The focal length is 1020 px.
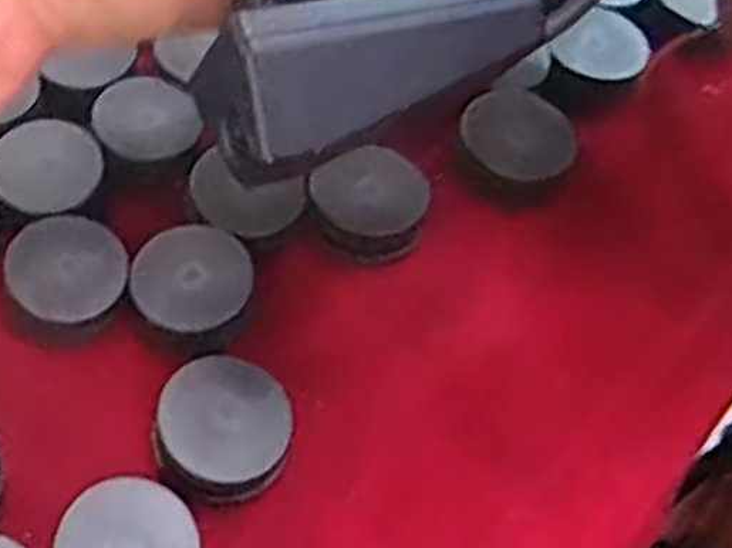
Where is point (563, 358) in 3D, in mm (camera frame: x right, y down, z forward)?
(52, 22, 300)

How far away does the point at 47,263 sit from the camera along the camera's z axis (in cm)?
26.1

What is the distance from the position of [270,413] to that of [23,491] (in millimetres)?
63

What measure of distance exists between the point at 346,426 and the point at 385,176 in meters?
0.071

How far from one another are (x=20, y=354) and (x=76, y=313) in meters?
0.022

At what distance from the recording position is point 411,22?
0.674 feet

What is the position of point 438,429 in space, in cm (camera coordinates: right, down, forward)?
(1.7, 4.0, 28.1)

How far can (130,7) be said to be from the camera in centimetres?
21.7

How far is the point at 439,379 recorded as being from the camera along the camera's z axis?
289 mm

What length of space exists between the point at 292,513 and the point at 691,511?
195 mm

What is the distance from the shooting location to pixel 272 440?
25.1cm

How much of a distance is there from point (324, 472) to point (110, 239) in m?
0.082

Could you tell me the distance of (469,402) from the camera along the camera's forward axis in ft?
0.945

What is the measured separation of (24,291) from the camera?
0.255 metres

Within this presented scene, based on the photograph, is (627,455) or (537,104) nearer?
(627,455)

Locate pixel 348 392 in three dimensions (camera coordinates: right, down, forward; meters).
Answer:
(-0.006, 0.031, 0.280)

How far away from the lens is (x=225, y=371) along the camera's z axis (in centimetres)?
25.8

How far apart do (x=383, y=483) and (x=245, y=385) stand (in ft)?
0.141

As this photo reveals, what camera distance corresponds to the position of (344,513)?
26.1 centimetres
